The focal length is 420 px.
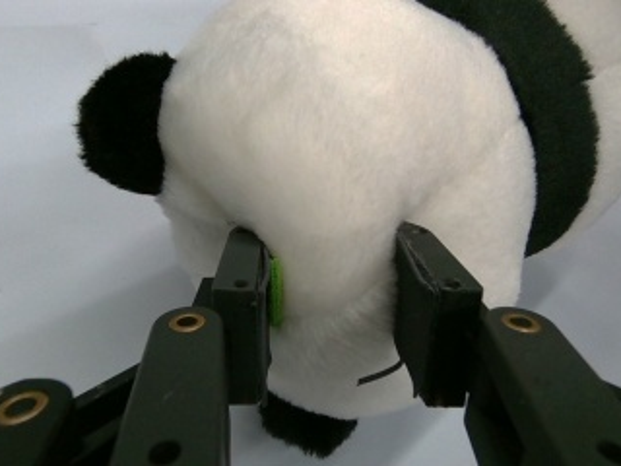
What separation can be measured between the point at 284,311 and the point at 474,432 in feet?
0.146

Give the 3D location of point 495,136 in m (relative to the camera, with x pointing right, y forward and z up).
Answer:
(0.052, 0.121, 0.027)

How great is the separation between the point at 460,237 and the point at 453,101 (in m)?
0.038

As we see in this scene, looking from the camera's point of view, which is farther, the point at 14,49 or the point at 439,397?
the point at 14,49

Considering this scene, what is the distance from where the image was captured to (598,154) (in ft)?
0.456

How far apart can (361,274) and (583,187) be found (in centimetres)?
9.7

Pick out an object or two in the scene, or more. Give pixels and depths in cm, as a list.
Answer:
- plush panda [344, 166]: 10.0 cm

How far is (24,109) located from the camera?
0.200 meters

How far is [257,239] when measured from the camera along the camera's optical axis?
0.093 meters

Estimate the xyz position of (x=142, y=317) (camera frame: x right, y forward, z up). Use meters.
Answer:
(-0.066, 0.163, -0.033)

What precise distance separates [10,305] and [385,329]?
0.450 feet

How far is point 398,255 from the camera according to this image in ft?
0.303

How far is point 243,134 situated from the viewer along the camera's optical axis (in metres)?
0.099

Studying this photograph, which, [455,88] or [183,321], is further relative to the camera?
[455,88]

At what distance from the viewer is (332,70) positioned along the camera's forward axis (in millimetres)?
100

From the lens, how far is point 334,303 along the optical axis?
9.4 centimetres

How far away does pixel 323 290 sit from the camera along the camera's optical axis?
0.092 m

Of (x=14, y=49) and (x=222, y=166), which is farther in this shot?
(x=14, y=49)
